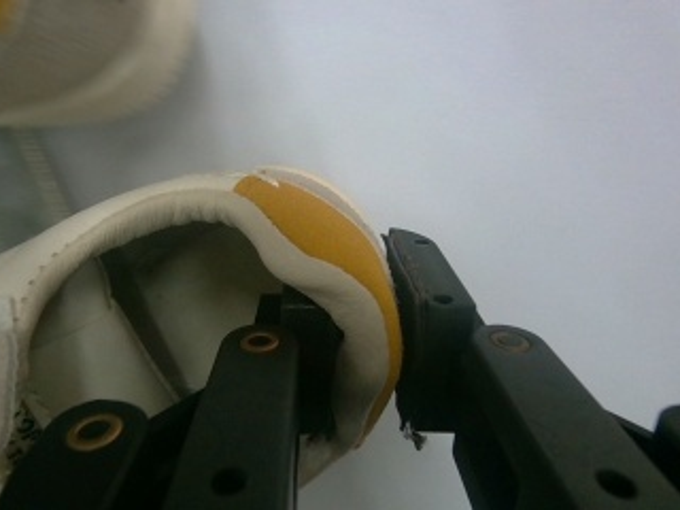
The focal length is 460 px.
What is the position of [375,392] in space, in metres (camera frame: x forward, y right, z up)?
(0.078, 0.006, -0.023)

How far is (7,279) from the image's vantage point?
69 millimetres

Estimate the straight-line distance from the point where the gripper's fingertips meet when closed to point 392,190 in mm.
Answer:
40

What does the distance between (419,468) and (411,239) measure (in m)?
0.084

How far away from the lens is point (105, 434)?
2.22 inches

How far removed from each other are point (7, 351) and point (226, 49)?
110 millimetres

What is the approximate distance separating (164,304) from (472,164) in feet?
0.309

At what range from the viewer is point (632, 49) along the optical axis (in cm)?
13.0

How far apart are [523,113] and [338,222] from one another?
85mm

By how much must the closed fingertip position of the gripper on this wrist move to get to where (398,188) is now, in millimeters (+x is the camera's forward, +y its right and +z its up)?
(27, 14, 27)

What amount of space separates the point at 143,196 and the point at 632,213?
129mm

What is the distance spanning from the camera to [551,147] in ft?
0.441

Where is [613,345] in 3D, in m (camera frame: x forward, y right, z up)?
(0.138, 0.079, -0.026)

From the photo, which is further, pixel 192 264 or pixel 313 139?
pixel 313 139

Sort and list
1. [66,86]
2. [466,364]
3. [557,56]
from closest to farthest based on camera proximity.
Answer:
1. [466,364]
2. [66,86]
3. [557,56]

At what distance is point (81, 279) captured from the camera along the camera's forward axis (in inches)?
3.24

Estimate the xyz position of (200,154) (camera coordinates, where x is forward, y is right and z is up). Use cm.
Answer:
(14.5, -4.5, 3.2)

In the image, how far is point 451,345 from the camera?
0.077m

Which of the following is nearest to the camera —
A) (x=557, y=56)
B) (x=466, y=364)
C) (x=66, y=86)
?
(x=466, y=364)

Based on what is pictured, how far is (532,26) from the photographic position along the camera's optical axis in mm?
132

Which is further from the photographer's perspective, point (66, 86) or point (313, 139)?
point (313, 139)

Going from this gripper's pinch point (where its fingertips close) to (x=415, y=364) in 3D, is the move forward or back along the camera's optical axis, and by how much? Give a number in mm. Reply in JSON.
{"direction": "back", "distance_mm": 36}

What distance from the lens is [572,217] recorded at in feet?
0.445

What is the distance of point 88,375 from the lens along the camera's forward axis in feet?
0.273

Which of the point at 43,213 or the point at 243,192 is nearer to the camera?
the point at 243,192

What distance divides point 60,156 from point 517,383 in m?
0.156

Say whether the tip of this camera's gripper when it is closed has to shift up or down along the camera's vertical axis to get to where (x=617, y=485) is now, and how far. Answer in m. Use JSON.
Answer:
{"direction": "down", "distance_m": 0.018}
